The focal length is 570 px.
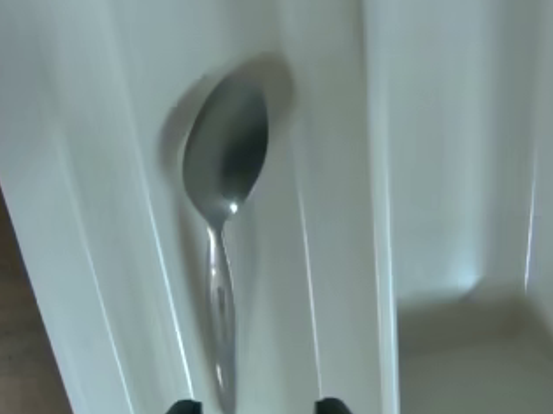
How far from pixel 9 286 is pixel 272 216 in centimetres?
9.5

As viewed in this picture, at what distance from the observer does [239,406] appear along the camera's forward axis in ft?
0.738

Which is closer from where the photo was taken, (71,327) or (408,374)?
(71,327)

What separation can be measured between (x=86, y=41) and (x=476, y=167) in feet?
0.440

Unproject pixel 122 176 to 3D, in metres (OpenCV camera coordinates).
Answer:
(-0.050, -0.010, 0.184)

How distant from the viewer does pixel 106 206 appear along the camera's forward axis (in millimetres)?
171

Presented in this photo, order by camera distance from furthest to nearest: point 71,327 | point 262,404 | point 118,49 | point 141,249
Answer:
point 262,404 → point 141,249 → point 118,49 → point 71,327

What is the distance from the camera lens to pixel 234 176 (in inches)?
7.28

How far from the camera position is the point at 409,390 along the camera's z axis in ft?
0.682

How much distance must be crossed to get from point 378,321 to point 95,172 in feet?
0.302

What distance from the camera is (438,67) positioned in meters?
0.186

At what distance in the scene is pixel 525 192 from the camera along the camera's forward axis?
0.668 feet

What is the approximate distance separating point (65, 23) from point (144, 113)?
3.6 cm

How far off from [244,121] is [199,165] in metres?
0.020

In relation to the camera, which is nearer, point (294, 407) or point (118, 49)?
point (118, 49)

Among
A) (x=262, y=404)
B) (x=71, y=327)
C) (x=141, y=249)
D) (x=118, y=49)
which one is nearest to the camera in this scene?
(x=71, y=327)

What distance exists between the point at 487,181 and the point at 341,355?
0.263 ft

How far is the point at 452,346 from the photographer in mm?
223

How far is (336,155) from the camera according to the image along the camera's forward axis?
0.607 feet

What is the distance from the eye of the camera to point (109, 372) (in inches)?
6.26

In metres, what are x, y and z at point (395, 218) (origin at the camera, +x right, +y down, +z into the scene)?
(0.043, 0.004, 0.206)

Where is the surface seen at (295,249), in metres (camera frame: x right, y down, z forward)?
(0.007, 0.015, 0.203)

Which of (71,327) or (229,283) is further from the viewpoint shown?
(229,283)
